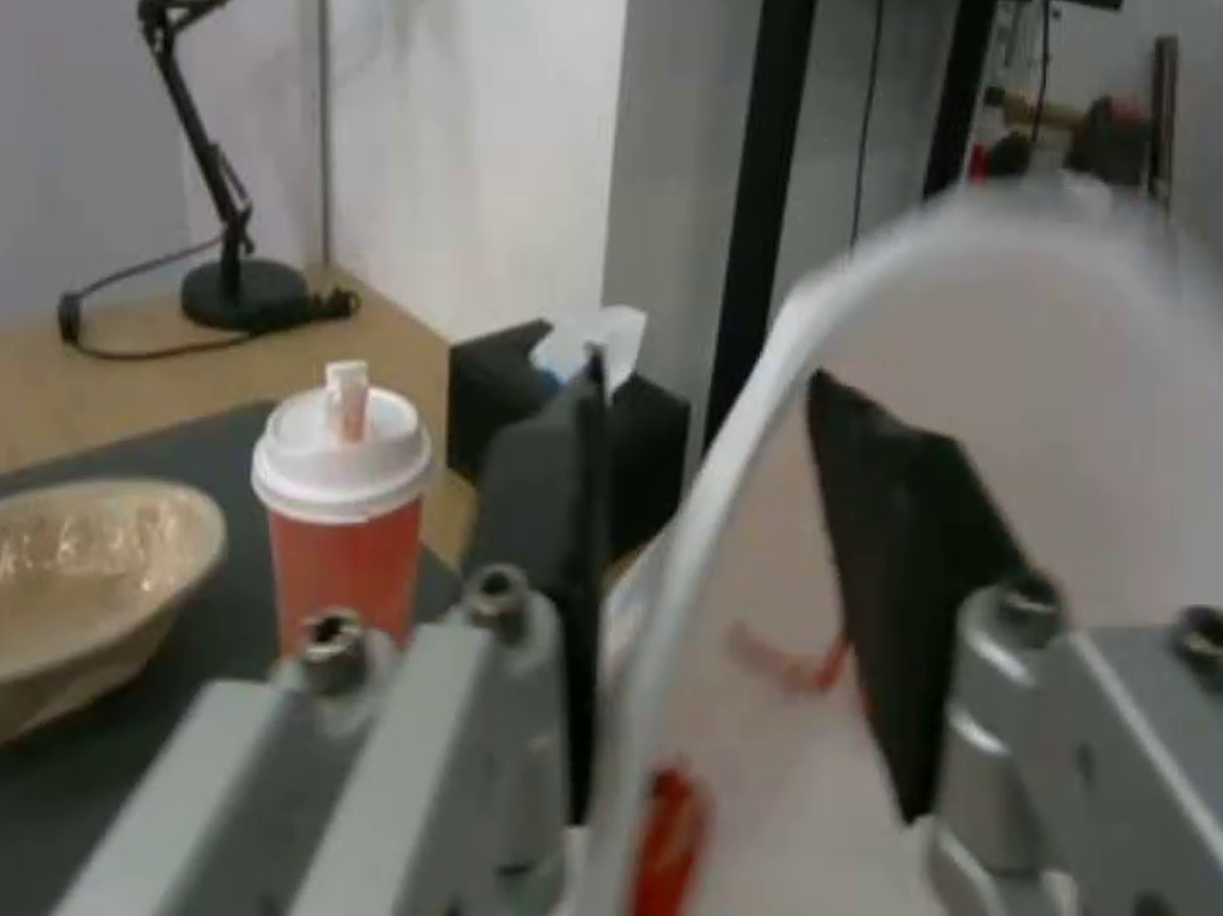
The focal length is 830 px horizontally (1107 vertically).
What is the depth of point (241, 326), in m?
0.97
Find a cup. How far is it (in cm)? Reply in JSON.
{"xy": [344, 450], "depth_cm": 39.7}
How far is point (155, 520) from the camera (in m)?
0.58
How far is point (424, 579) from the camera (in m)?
0.67
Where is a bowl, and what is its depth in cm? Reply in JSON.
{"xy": [21, 608], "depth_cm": 53.6}
